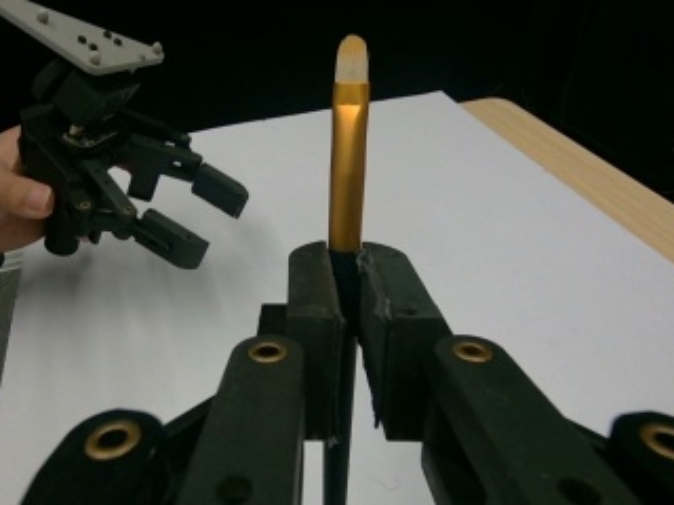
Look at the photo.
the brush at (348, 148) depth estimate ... 8 centimetres
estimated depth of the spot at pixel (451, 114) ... 57 centimetres
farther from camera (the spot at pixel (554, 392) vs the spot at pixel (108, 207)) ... the spot at pixel (554, 392)
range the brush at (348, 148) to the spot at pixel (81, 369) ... 28 centimetres
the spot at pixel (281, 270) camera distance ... 36 centimetres
